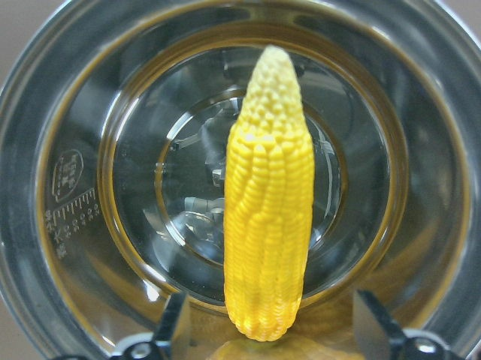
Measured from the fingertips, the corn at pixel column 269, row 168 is 6.4 cm away.
